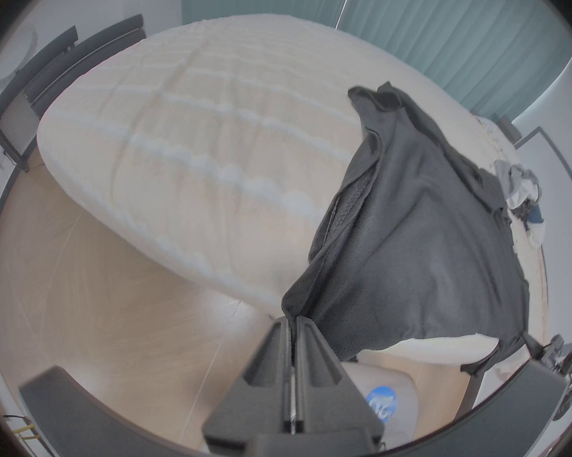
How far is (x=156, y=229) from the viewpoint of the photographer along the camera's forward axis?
115 mm

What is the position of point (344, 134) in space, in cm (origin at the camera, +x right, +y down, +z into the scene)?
(6.4, -10.5, 17.0)

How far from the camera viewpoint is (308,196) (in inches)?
5.23

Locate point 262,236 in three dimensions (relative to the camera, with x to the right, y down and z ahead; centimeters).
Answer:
(-1.7, 0.6, 11.9)

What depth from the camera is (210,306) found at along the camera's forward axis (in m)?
0.451

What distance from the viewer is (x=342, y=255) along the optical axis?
121 mm

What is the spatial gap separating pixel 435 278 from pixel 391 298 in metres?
0.061

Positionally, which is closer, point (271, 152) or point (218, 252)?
point (218, 252)

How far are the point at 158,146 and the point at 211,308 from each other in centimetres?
45.9

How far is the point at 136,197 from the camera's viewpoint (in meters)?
0.114

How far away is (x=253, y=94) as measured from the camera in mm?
173

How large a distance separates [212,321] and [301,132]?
1.699 ft

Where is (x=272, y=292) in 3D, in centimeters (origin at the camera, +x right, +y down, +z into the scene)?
(-1.0, 4.4, 11.4)

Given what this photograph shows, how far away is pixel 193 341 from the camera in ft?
1.338

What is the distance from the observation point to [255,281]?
0.115 m

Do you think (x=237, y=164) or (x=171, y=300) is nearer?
(x=237, y=164)

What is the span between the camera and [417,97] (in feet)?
1.030

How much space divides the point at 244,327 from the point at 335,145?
1.668ft

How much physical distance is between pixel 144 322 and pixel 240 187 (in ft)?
1.879

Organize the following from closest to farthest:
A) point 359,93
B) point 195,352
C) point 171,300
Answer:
point 359,93 → point 195,352 → point 171,300

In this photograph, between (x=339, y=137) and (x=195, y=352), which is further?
(x=195, y=352)

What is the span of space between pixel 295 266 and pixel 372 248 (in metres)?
0.064

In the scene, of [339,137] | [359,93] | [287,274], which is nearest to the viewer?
[287,274]
